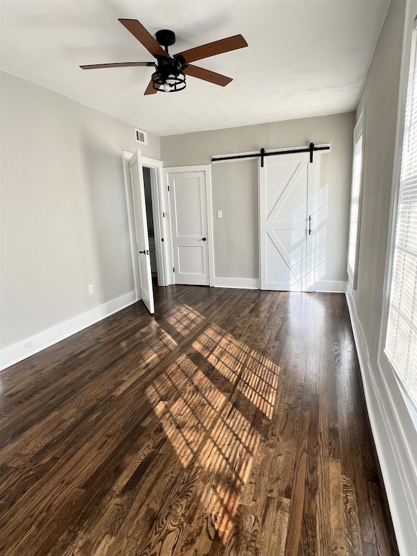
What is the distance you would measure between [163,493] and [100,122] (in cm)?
419

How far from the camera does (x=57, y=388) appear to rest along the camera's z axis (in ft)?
8.67

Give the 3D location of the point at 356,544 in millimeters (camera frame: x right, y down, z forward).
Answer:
(610, 1097, 1305)

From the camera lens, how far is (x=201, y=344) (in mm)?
3350

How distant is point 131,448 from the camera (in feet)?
6.27

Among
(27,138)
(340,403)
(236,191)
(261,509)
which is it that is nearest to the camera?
(261,509)

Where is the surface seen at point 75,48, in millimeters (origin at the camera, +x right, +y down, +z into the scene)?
(-1075, -1859, 2568)

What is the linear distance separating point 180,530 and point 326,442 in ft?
3.18

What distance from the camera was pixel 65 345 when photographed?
3490 mm

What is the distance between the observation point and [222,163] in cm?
539

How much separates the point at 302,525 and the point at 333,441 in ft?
1.99

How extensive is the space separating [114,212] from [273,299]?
2.68 meters

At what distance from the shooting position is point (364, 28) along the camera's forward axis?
2.43 m

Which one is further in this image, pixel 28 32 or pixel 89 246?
pixel 89 246

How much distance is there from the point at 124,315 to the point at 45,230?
1546mm

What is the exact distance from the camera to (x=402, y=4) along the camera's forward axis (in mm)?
1790

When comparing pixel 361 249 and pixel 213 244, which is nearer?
pixel 361 249

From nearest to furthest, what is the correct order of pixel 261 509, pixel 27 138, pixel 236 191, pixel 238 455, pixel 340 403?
1. pixel 261 509
2. pixel 238 455
3. pixel 340 403
4. pixel 27 138
5. pixel 236 191

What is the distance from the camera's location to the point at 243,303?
4750mm

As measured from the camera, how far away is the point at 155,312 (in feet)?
14.7

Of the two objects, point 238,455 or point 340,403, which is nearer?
point 238,455

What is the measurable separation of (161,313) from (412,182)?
3477 mm

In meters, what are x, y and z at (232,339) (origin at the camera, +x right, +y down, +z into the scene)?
(0.26, 0.67, 3.44)
